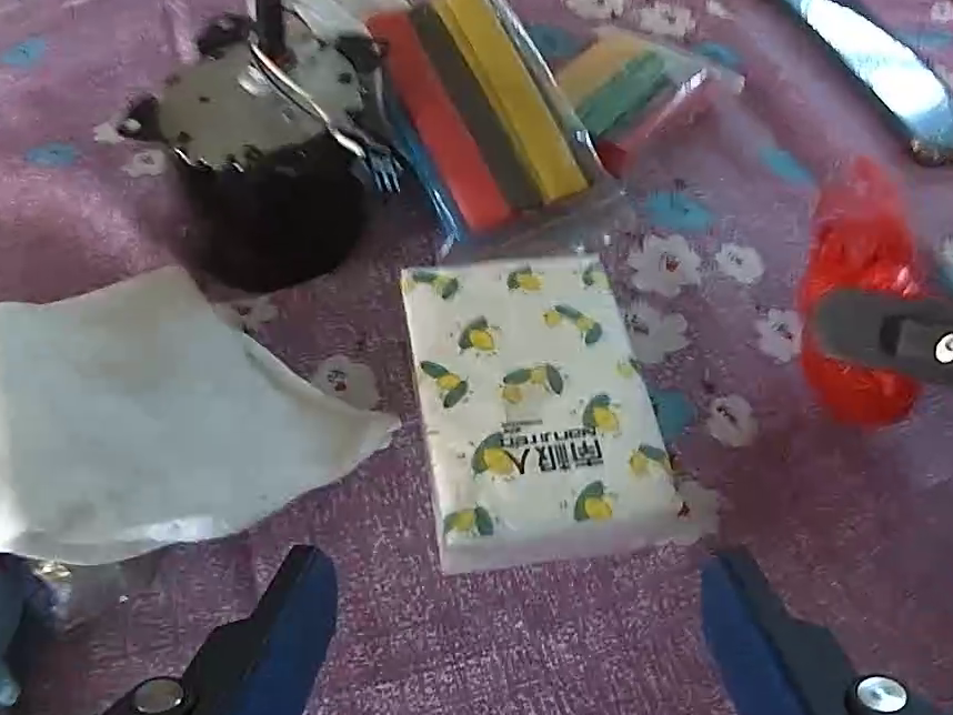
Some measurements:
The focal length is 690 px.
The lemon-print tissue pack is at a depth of seventeen centimetres.
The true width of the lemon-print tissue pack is six centimetres.
